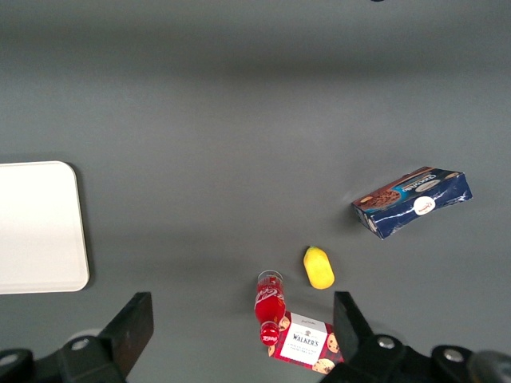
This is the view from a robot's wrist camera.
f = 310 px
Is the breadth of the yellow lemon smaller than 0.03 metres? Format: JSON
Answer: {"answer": false}
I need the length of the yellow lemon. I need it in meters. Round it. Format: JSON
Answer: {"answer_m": 0.08}
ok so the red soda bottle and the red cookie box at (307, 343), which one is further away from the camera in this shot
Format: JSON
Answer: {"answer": "red cookie box"}
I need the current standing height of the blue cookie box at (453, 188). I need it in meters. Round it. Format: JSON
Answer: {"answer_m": 0.13}
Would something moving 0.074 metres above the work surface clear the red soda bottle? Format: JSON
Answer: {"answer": false}
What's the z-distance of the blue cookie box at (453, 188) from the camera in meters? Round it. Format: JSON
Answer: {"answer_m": 0.46}
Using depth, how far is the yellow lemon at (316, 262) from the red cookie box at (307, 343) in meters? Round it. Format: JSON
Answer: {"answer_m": 0.17}
